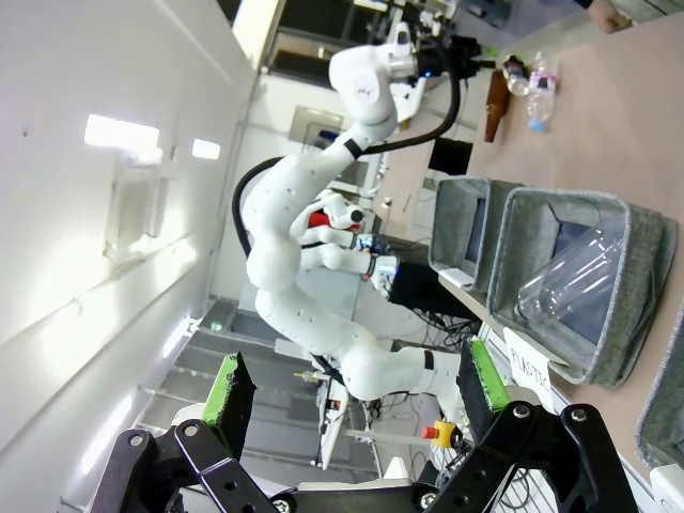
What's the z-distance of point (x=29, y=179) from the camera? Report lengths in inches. Maybe 57.2 in.
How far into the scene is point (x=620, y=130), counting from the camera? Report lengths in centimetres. That's 46.4 cm.
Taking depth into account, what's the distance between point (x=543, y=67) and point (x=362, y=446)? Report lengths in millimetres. Looks like 3650 mm.
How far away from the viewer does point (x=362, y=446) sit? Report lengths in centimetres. Somewhere near 355.5 cm.
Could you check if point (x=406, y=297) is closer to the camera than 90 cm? no
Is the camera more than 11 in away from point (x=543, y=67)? yes
